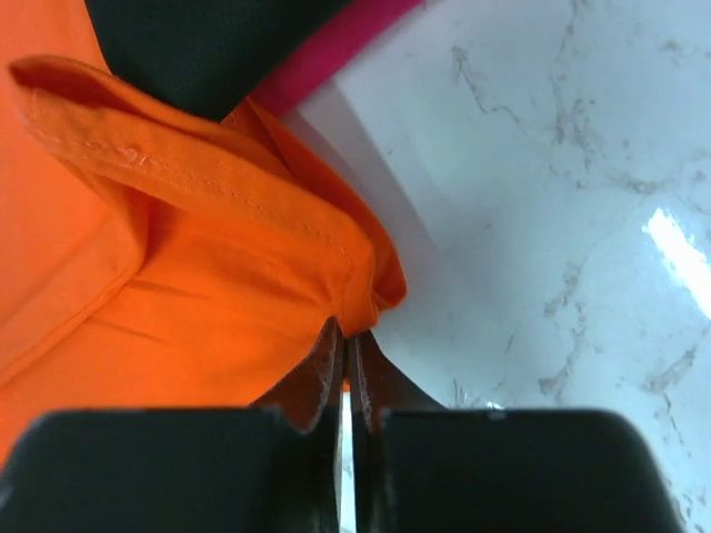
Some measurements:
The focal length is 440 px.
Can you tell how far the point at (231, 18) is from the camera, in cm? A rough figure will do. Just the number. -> 9
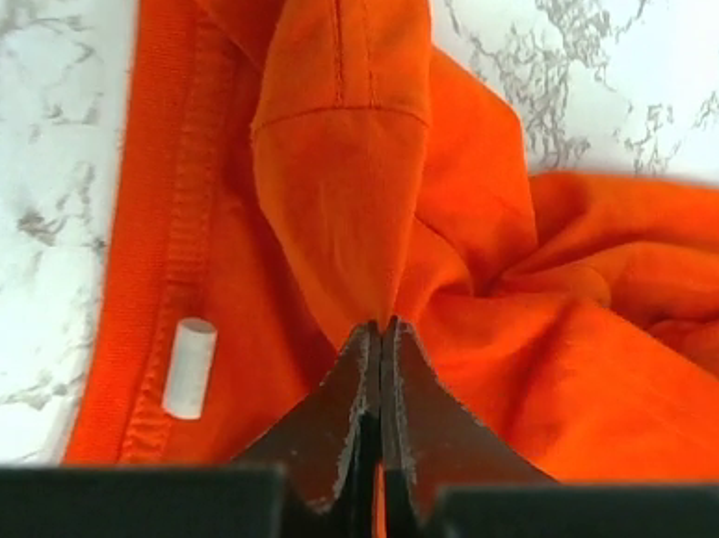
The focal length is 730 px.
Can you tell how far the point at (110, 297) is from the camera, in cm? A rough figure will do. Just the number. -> 20
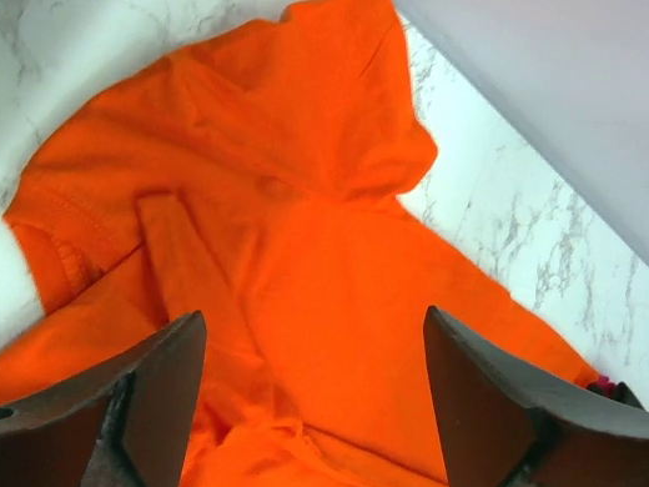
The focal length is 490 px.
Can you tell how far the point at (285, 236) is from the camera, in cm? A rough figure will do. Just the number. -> 33
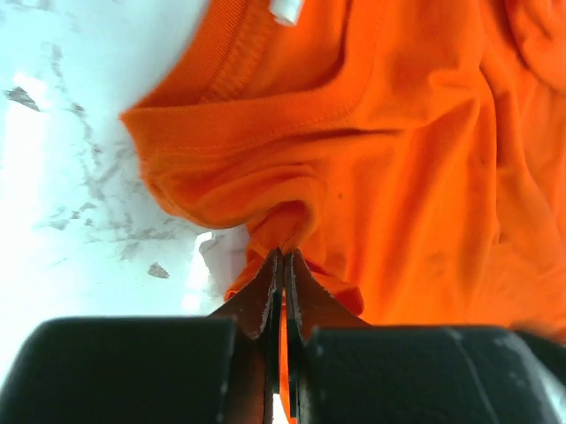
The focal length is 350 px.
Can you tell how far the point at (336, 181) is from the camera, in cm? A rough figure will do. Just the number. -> 18
